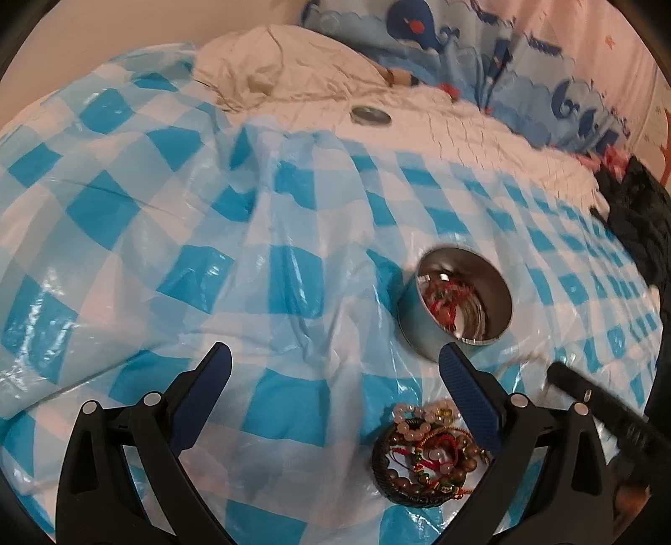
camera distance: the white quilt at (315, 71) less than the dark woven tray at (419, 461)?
No
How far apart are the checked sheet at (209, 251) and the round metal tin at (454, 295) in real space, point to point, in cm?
22 cm
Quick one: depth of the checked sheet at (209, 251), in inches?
8 in
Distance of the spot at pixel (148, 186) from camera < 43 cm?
Yes
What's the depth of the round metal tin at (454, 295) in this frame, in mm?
212 mm
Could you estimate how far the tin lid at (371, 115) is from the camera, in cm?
52 cm
